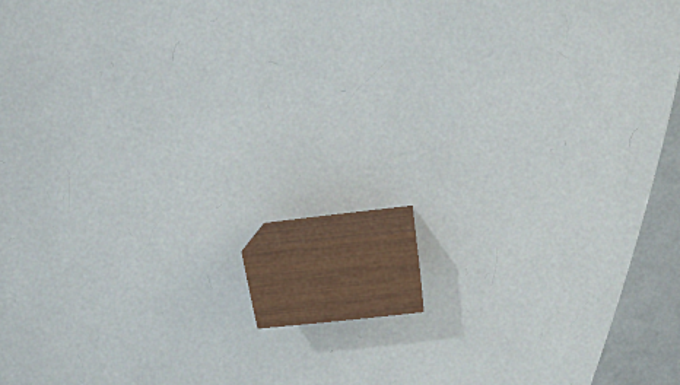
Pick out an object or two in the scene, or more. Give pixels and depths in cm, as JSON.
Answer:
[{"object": "block", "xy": [334, 267], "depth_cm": 23.5}]

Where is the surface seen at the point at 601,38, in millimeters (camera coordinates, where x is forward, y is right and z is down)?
(246, 112, -69)

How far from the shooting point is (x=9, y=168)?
0.28 metres

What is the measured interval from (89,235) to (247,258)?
0.10 metres

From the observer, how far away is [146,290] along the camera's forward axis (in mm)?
292

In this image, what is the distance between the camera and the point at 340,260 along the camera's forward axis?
23.4 cm

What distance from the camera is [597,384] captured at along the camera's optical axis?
1118 mm

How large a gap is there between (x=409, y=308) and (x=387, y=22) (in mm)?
119

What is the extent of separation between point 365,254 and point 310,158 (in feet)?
0.19

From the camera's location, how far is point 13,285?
0.30m

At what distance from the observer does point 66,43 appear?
26.9 centimetres

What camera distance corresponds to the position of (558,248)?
10.55 inches

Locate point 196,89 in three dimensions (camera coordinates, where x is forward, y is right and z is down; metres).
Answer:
(0.268, -0.064, -0.046)

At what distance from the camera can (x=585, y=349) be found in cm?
27.7
